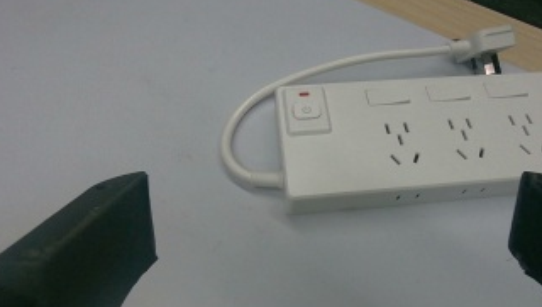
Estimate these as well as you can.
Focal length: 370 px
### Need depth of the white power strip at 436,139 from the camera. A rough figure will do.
232 millimeters

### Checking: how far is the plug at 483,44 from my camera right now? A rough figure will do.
263 millimeters

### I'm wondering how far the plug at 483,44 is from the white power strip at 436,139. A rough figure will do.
93 millimeters

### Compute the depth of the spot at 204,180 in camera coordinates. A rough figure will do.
247 millimeters

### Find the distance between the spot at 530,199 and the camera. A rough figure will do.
79 millimeters

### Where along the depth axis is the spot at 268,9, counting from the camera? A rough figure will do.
336 millimeters

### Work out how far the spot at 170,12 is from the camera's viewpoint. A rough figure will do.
334 millimeters

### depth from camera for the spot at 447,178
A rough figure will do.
218 millimeters

